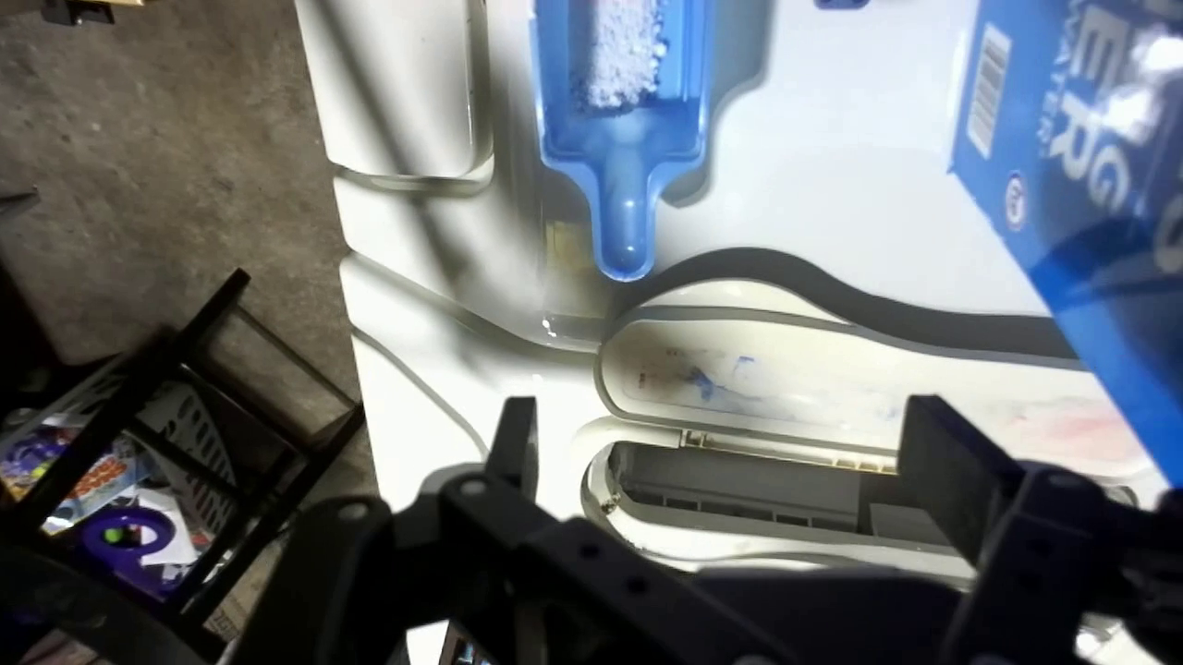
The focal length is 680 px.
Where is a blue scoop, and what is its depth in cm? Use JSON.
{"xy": [622, 149], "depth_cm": 26.0}
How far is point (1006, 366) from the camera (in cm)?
32.9
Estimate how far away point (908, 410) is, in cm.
15.8
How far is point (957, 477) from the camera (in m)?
0.136
